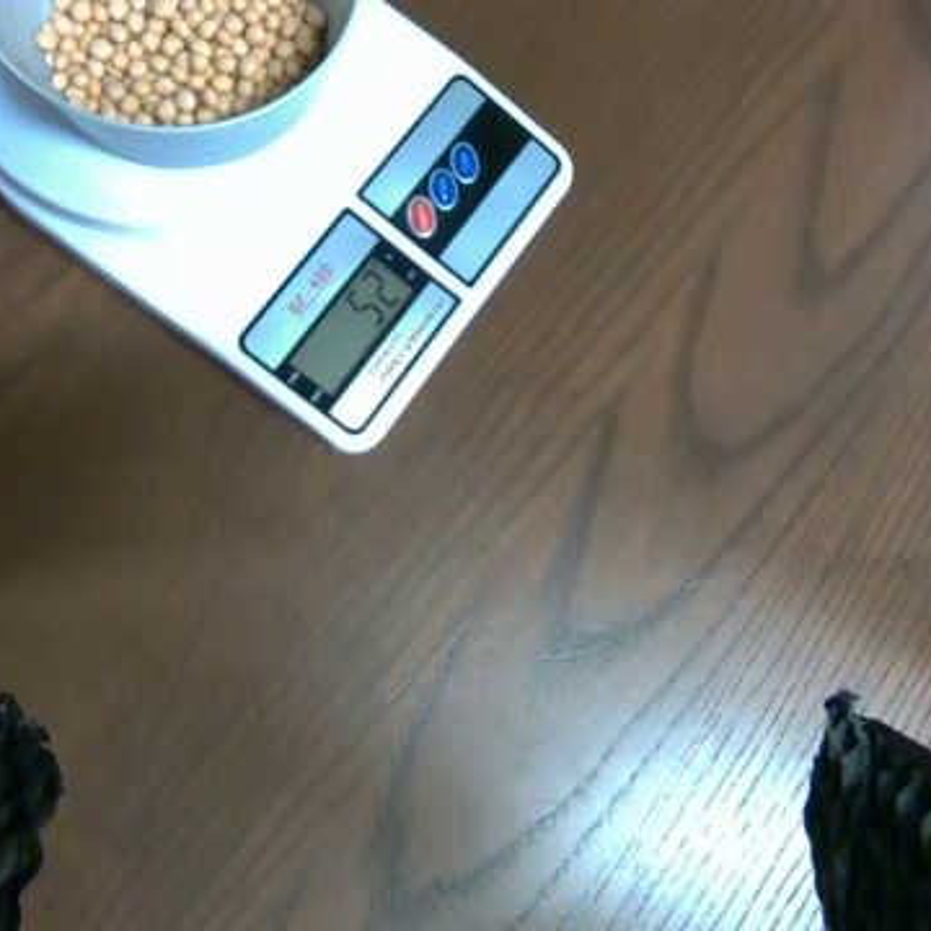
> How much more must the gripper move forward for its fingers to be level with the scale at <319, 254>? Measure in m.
0.240 meters
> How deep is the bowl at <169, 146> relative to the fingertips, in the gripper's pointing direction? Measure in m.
0.204 meters
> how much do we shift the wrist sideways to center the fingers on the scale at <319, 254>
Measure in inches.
left: 1.7 inches
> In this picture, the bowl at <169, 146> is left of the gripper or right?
left
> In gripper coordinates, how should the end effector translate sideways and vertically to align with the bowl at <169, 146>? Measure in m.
left: 0.082 meters / up: 0.047 meters
